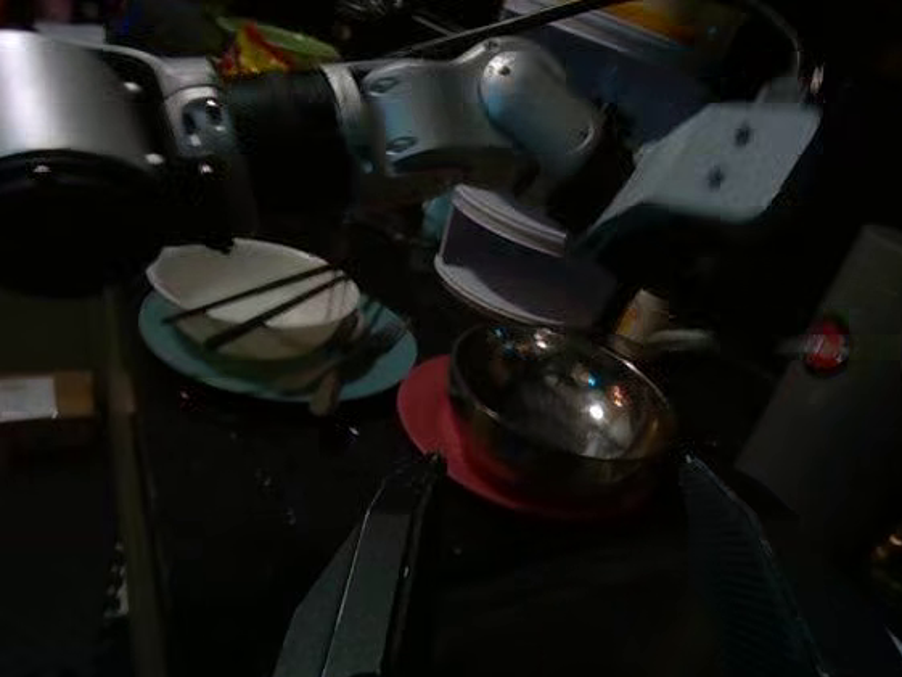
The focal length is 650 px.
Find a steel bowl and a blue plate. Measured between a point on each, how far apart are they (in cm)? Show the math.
Steel bowl: at (558, 418), depth ≈ 50.2 cm
Blue plate: at (241, 377), depth ≈ 48.6 cm
Gap in the image plane ≈ 24.0 cm
Depth gap = 50.2 - 48.6 = 1.6 cm
Total distance = sqrt(gap in the image plane^2 + depth gap^2) = sqrt(24.0^2 + 1.6^2) = 24.1 cm
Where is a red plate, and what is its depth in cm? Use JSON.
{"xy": [423, 402], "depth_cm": 52.5}
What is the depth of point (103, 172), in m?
0.21
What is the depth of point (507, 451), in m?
0.43
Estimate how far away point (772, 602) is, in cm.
7.7
